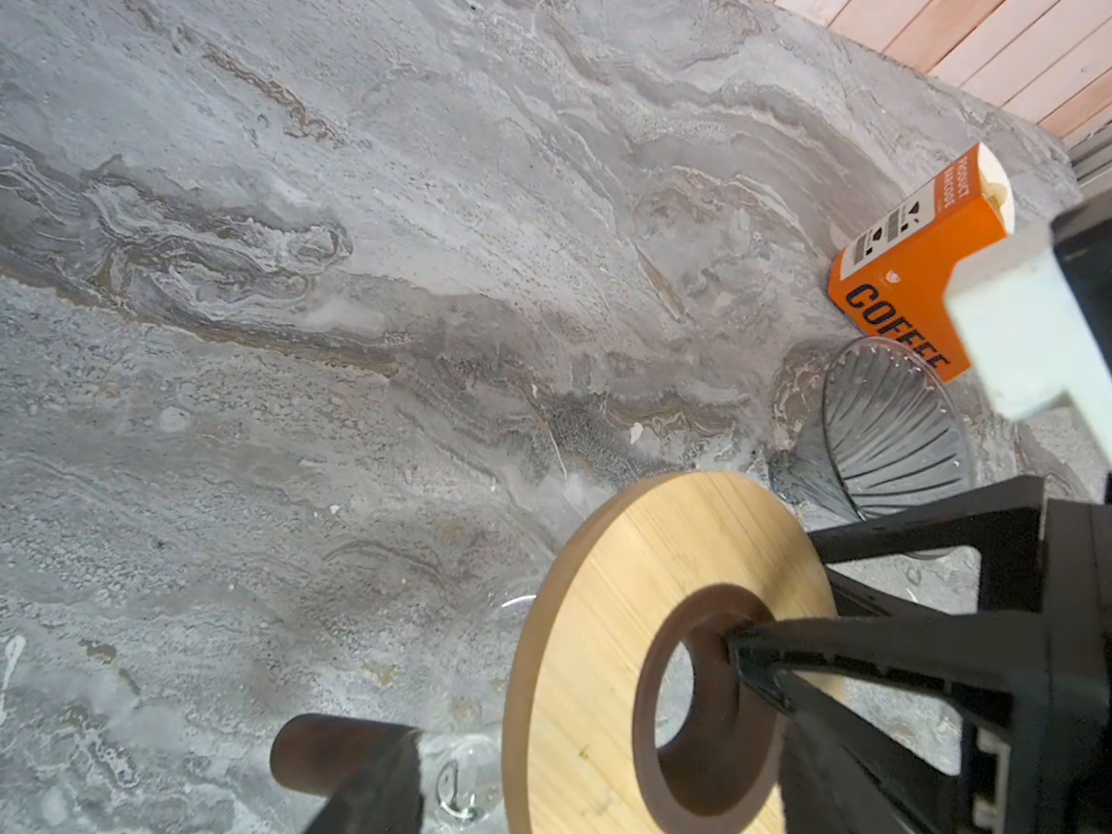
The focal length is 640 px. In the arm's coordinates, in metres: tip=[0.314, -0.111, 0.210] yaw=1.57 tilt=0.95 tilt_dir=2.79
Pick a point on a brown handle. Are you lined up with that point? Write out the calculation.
Brown handle: at (319, 756)
Spot straight below the gripper: (379, 713)
Offset right in the image: about -0.026 m
Offset up in the image: about -0.009 m
Image right, in the arm's axes = (cos(yaw), sin(yaw)) = (cos(1.57), sin(1.57)) = (0.001, 1.000)
Image up, in the arm's axes = (-sin(yaw), cos(yaw)) = (-1.000, 0.001)
Move = offset right * image right + offset up * image up = -0.026 * (0.001, 1.000) + (-0.009) * (-1.000, 0.001) = (0.009, -0.026) m
Goal = tip + move = (0.314, -0.111) + (0.009, -0.026) = (0.323, -0.137) m
Distance to move = sqrt(0.009^2 + (-0.026)^2) = 0.028 m
Lined up (within 0.02 m)? 0.028 >= 0.02, so no
